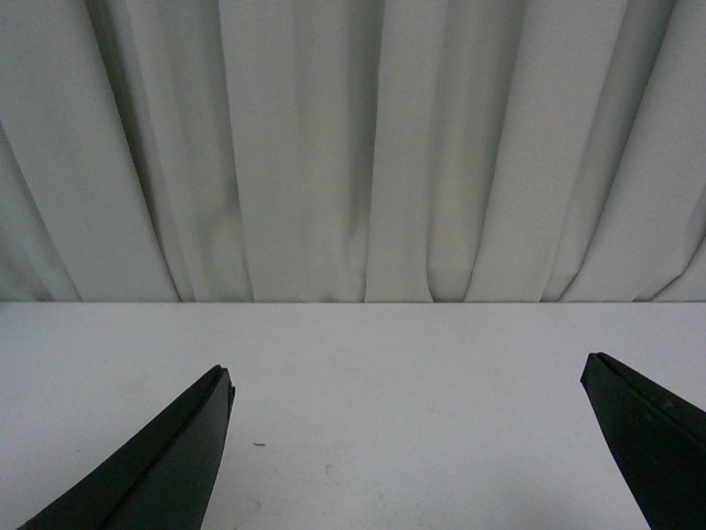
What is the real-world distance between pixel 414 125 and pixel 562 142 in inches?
5.38

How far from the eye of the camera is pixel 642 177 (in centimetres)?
42.8

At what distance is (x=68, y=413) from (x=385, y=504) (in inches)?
11.85

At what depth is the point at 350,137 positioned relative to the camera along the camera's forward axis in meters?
0.419

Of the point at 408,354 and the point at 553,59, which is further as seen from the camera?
the point at 408,354

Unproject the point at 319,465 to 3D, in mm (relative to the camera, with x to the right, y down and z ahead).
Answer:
(-28, 158, 355)

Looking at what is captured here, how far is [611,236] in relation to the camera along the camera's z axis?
1.554 feet

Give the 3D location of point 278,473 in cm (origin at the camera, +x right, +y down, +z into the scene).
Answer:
(-6.0, 16.1, 34.8)

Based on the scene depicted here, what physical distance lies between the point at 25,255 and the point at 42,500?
29.8 cm

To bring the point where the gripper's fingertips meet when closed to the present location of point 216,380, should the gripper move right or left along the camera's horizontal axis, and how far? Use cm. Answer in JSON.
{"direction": "left", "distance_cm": 3.7}

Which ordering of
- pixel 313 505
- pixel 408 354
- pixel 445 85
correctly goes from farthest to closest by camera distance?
pixel 408 354 → pixel 445 85 → pixel 313 505

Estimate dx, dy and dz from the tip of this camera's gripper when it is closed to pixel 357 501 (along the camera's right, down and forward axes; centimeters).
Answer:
(-0.4, 15.2, 22.8)

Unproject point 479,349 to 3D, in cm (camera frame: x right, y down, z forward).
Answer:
(13.6, 8.6, 47.5)

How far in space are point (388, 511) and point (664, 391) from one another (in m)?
0.288

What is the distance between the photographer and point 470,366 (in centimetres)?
45.4

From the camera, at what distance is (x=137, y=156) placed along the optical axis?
448mm

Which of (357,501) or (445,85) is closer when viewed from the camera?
(357,501)

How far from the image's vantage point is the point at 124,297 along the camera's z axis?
540mm

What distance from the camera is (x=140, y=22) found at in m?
0.359

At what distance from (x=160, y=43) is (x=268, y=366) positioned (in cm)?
31.3

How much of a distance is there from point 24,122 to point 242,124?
203mm

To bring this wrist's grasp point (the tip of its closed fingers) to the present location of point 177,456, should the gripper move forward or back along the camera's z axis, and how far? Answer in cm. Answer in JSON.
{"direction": "back", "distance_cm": 2.5}

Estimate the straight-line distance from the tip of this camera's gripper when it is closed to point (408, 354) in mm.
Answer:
378

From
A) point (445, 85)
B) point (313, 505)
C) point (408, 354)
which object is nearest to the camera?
point (313, 505)

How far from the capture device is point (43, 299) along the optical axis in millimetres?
548

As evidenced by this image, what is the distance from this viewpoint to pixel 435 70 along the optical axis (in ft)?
1.211

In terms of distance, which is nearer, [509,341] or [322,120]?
[322,120]
